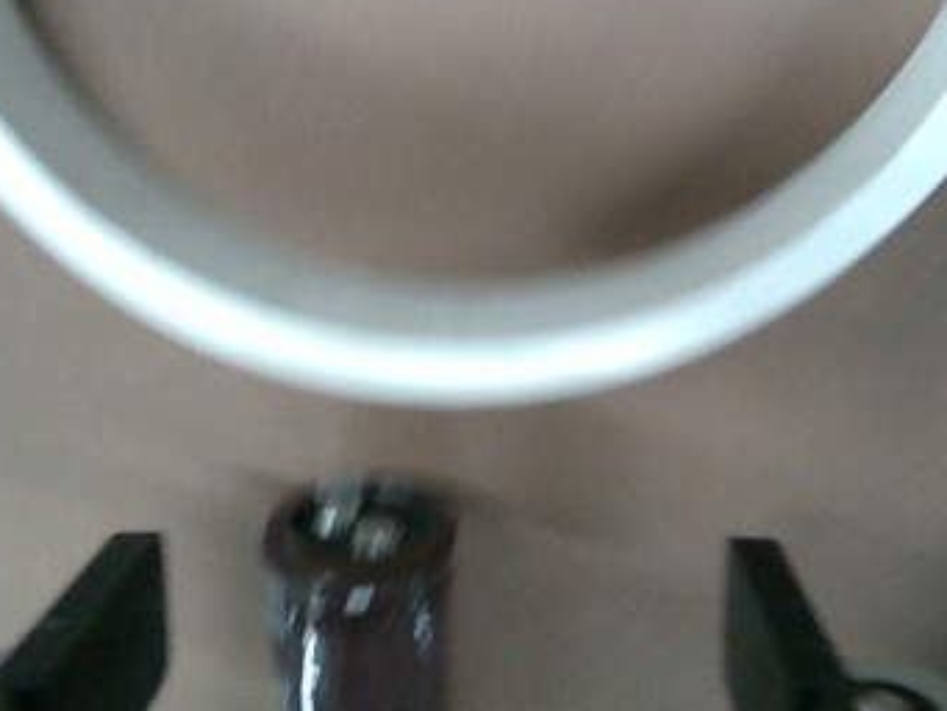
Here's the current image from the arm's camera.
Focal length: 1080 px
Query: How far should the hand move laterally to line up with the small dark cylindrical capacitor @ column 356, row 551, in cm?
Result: Roughly 1.2 centimeters to the left for the small dark cylindrical capacitor @ column 356, row 551.
